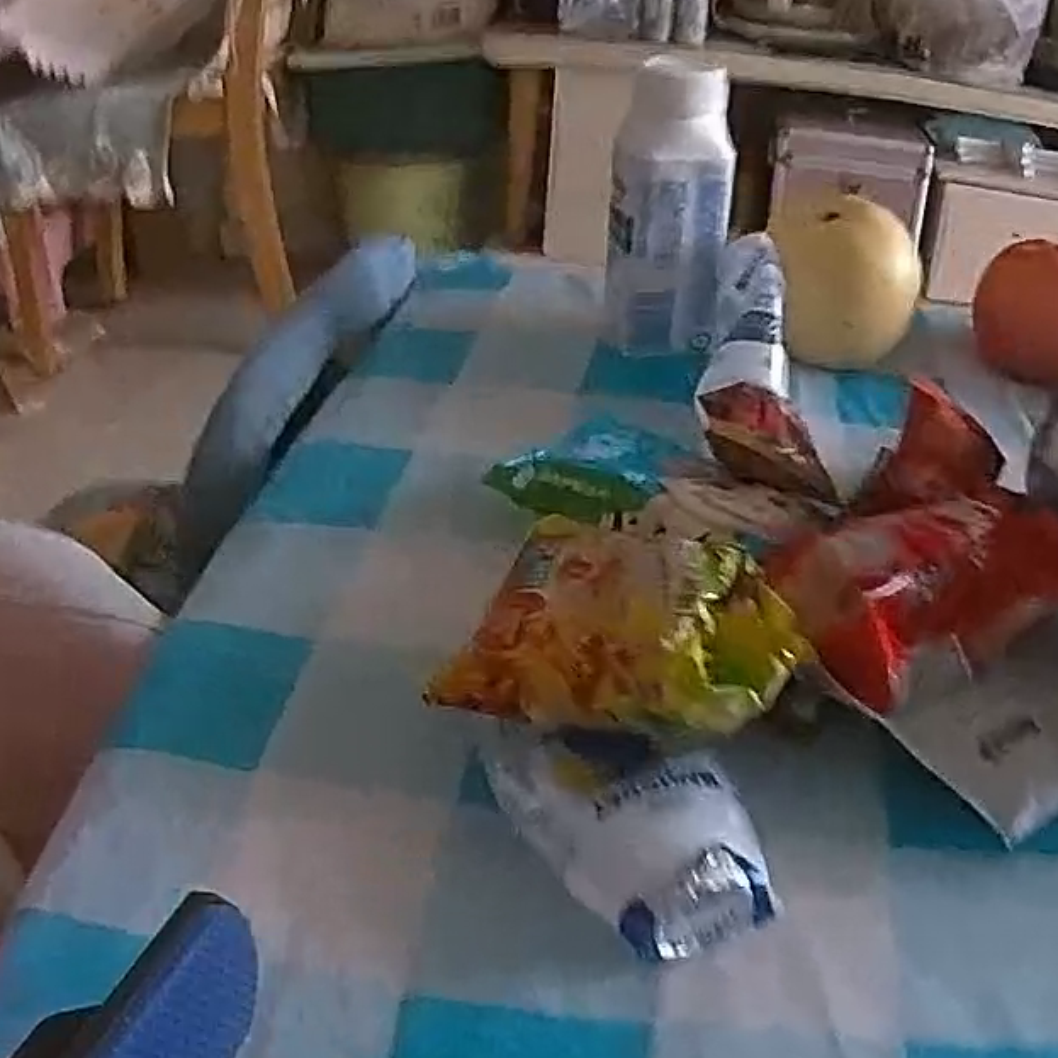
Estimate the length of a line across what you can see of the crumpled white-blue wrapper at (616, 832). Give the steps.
Physical size ≈ 4.6 cm
Endpoints: (552, 873), (719, 767)
Size in pixels = sqrt((719 - 552)^2 + (873 - 767)^2) = 198 px
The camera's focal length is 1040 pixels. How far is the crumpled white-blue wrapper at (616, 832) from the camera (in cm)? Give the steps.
Distance = focal length * physical size / size in pixels = 1040 * 4.6 / 198 = 24.2 cm
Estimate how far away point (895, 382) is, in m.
0.469
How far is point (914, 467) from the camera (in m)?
0.342
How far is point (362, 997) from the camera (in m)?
0.210
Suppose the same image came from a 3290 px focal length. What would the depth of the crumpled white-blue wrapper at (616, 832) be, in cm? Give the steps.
Distance = focal length * physical size / size in pixels = 3290 * 4.6 / 198 = 76.4 cm
